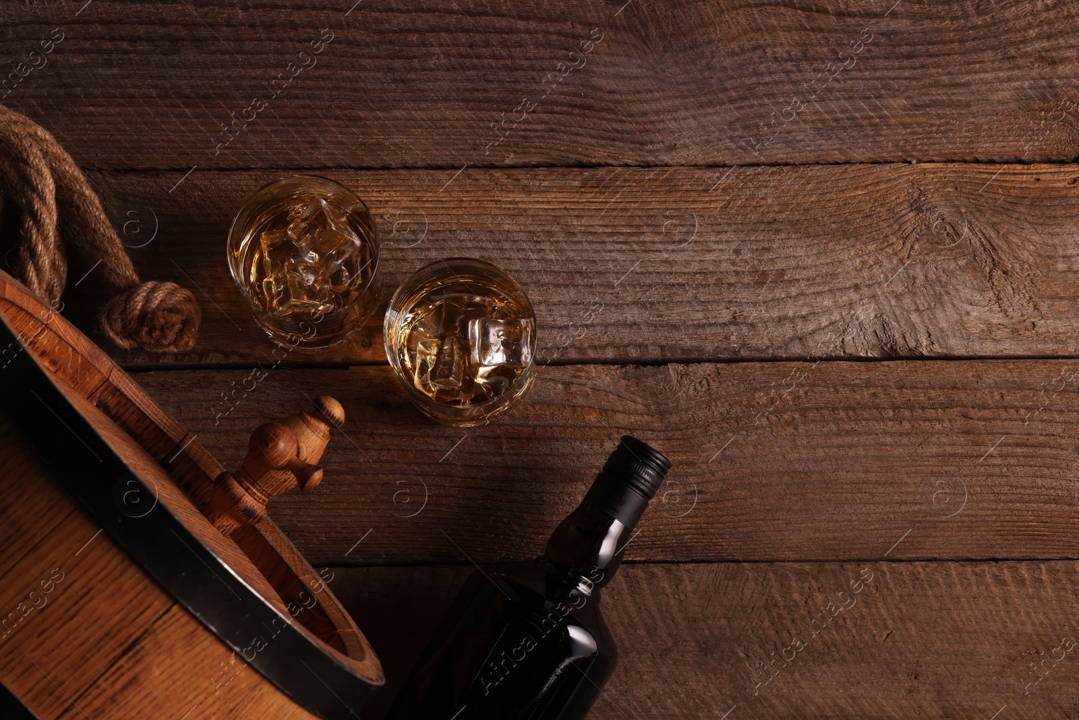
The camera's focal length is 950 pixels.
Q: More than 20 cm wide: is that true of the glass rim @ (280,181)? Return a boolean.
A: false
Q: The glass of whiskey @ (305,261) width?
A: It measures about 8.7 cm.
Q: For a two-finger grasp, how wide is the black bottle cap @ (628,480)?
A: Probably around 3.1 cm.
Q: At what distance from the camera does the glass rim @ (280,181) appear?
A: I'd estimate 55.2 cm.
